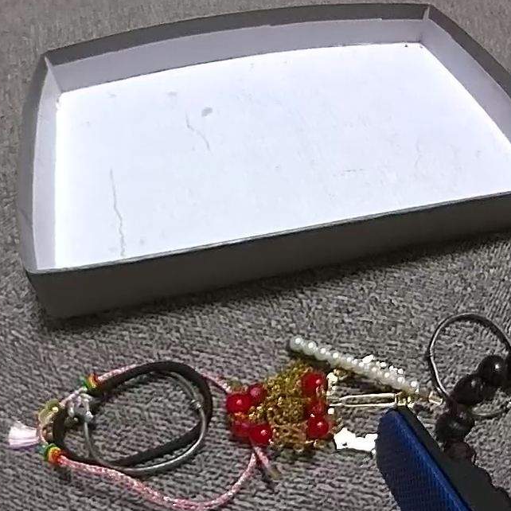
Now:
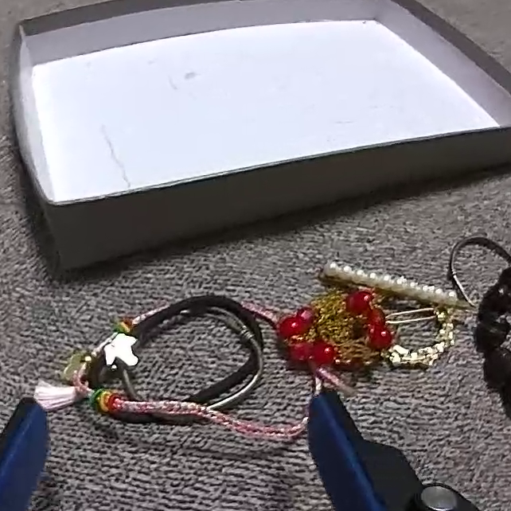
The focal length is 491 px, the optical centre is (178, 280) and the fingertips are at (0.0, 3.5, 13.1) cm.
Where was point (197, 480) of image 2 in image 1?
out of view
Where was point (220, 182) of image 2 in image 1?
[197, 255]
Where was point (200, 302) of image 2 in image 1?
[161, 367]
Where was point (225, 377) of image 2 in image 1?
[172, 439]
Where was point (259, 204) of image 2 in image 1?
[242, 270]
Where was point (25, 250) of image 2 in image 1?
[25, 294]
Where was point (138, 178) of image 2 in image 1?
[131, 234]
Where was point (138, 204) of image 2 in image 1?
[111, 274]
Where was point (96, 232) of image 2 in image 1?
[78, 292]
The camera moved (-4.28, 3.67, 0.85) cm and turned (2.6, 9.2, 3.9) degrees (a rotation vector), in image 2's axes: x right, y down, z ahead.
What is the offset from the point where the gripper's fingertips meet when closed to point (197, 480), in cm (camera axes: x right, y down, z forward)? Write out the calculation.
In image 1: out of view, so can't triangulate
Estimated depth ≈ 14.4 cm
Right of the camera ≈ 0.6 cm
Down from the camera ≈ 6.2 cm
From the fingertips = (right, down, depth) - fingertips = (0.6, 6.2, 14.4) - (0.0, 3.5, 13.1) = (0.6, 2.7, 1.3) cm
If I closed now, would that point be between the fingertips? no
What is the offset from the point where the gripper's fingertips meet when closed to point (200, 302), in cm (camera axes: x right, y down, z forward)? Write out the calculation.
In image 1: (161, 367)
Lens distortion: small
With the camera's turn undone = (161, 367) rotated by (-2.6, -9.2, -3.9) degrees = (87, 396)
Shift in x = 87 - 200 = -113 px
Pixels from centre = 87 - 178 = -91 px
Depth = (focal length * move right - pixels from centre * move ahead) / shift = (491 * (-4.28) - (-91) * 0.85) / (-113) = (-2101.48 - (-77.35)) / (-113) = -2024.13 / (-113) = 17.9 cm
Right of the camera = (x - centre x) * depth / focal length = (200 - 178) * 17.9 / 491 = 0.8 cm
Down from the camera = (y - centre y) * depth / focal length = (302 - 280) * 17.9 / 491 = 0.8 cm
From the fingertips = (right, down, depth) - fingertips = (0.8, 0.8, 17.9) - (0.0, 3.5, 13.1) = (0.8, -2.7, 4.8) cm
If I closed now, would that point be between the fingertips? no
